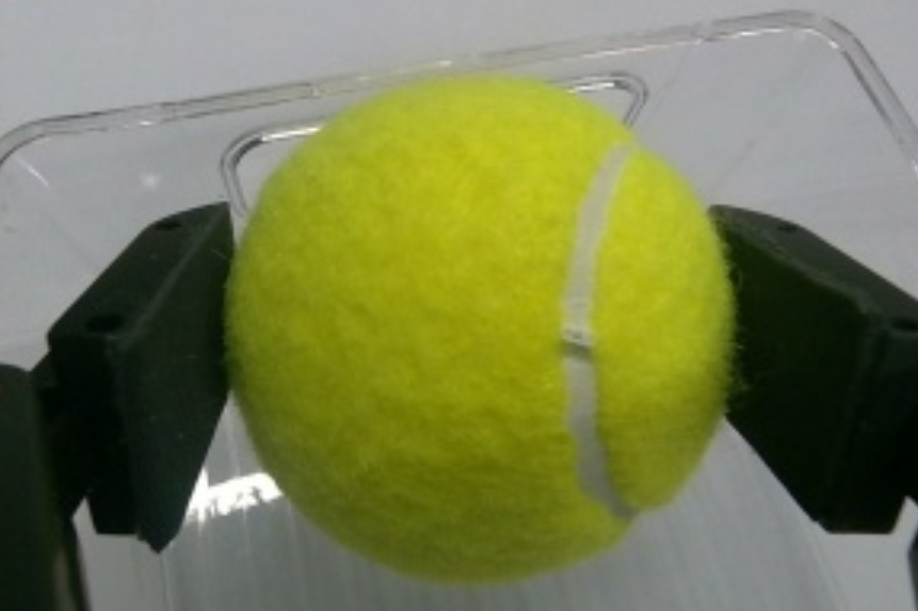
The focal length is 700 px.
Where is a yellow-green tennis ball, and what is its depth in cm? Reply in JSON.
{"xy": [481, 295], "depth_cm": 7.7}
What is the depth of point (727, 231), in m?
0.100
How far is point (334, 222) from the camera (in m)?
0.084
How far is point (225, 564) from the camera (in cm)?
14.9
